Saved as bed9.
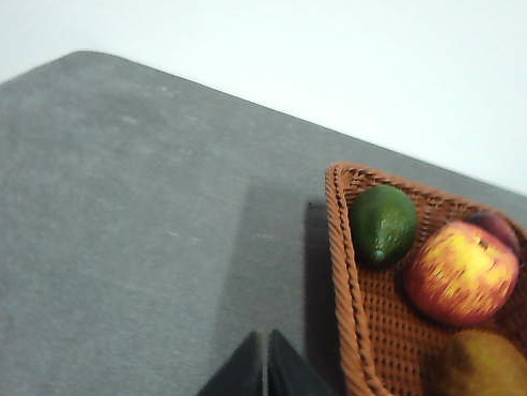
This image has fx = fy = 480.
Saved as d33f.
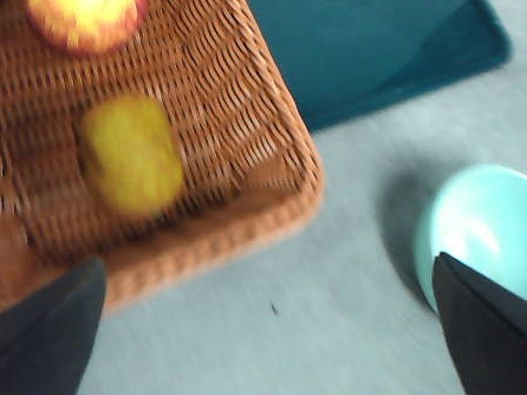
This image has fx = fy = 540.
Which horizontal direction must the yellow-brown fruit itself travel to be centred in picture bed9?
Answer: left
